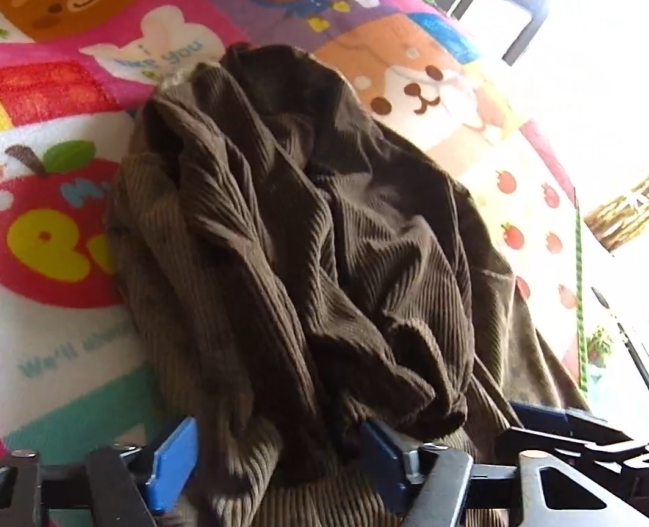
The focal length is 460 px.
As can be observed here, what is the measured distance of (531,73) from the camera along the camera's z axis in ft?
7.919

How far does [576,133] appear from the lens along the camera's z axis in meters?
2.193

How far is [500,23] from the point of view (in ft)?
8.201

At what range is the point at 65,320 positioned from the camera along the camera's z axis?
18.2cm

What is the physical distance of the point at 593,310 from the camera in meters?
1.826

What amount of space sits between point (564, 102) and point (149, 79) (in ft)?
8.322

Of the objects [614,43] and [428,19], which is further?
[614,43]

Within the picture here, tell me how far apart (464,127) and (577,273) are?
0.658ft

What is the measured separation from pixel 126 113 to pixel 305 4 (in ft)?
0.851

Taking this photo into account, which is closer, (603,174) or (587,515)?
(587,515)

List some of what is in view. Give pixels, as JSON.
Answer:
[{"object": "brown corduroy garment", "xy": [306, 230]}]

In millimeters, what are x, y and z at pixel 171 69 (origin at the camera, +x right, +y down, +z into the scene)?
(-150, -203, 420)

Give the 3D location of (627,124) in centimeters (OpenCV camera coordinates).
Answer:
(158.4, -76.3, 191.4)

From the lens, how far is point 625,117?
1923mm

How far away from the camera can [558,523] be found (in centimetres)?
6.3

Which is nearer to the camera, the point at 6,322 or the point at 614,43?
the point at 6,322

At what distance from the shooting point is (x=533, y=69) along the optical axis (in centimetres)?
239.6

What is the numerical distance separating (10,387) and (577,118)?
8.869 ft
